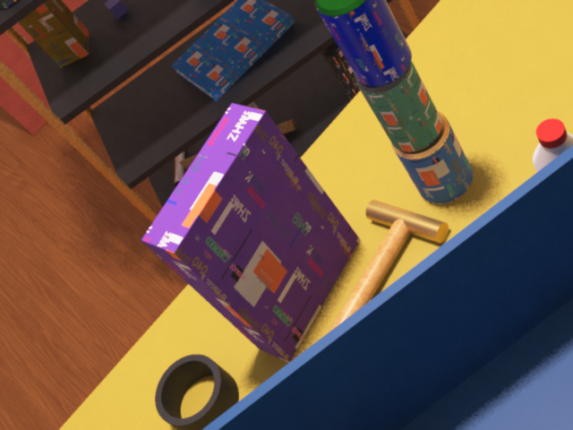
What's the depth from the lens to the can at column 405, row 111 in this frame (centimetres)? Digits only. 104.1
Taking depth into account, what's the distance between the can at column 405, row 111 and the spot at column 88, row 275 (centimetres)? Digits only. 162.5
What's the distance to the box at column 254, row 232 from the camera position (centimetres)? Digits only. 104.0
